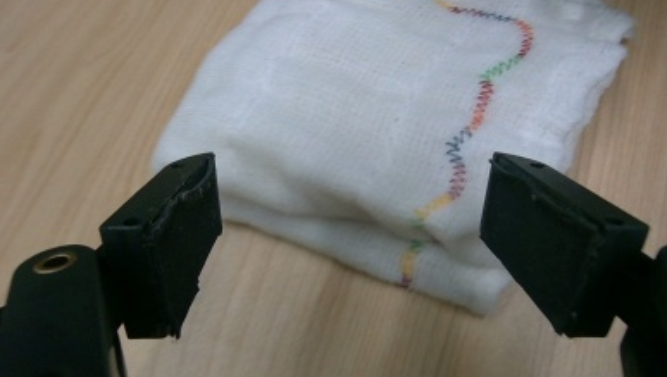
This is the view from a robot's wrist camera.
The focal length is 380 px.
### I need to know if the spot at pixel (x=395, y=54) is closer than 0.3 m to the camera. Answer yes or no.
yes

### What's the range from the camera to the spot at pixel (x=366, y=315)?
roughly 13.0 cm

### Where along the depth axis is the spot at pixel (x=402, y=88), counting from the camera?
roughly 13.1 cm

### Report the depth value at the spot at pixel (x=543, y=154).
roughly 11.8 cm

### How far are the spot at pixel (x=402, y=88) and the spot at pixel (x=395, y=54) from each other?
roughly 1.6 cm

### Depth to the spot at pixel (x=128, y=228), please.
roughly 6.5 cm

